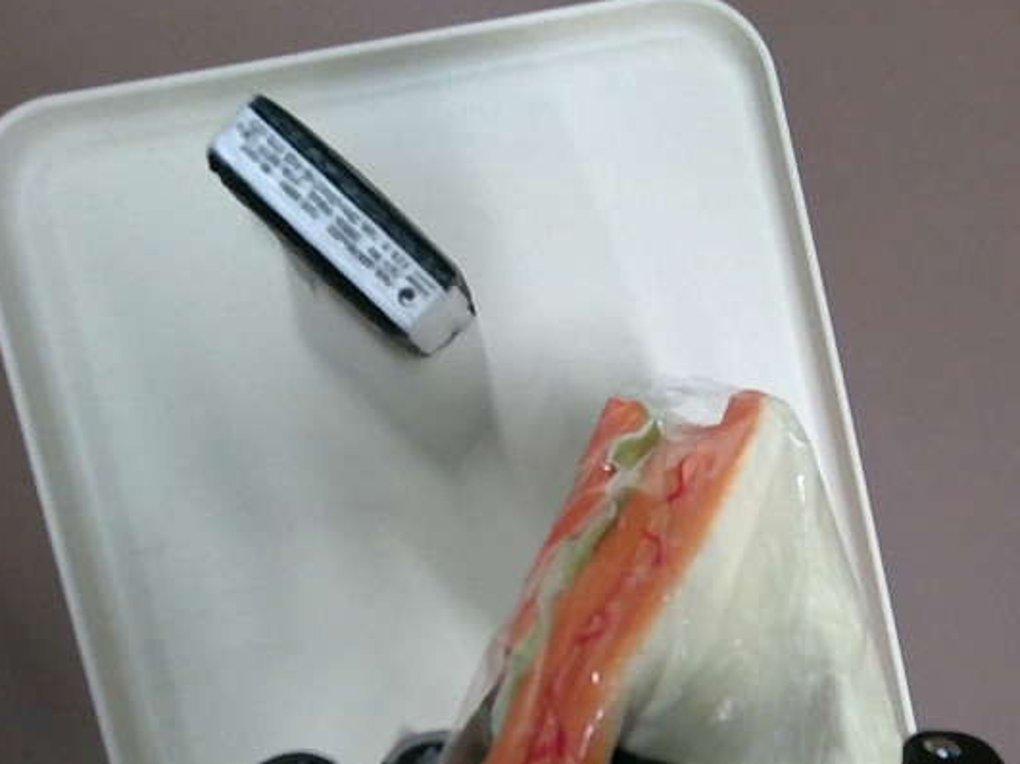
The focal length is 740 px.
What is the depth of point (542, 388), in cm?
26.0
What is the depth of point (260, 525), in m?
0.25
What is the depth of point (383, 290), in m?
0.20
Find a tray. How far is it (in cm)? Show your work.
Position in the image: (202, 555)
Opposite edges: (37, 487), (836, 350)
Size in the image = √((836 − 37)² + (487 − 350)²) = 811 px
True size ≈ 27.1 cm
Distance from the camera = focal length × true size ÷ size in the image = 740 × 27.1 ÷ 811 = 24.7 cm
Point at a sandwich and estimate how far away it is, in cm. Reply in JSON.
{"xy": [705, 588], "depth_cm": 13.2}
